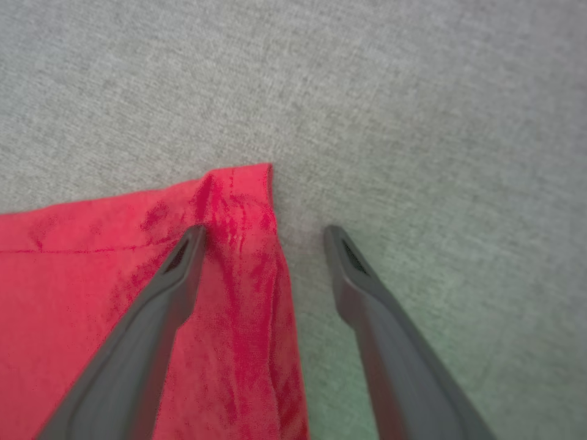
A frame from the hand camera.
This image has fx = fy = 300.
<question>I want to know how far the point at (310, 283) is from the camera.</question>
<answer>approximately 3.9 in</answer>
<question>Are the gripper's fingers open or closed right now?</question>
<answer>The gripper is open, with a clear gap between its two fingers.</answer>
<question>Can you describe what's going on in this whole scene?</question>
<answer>Two dark, blurry gripper fingers reach in from the bottom of the view, on either side of the edge of a red cloth near its corner. The cloth has stitched hems and lies on a plain, speckled grey surface.</answer>
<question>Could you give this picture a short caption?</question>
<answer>Gripper over a red cloth corner</answer>
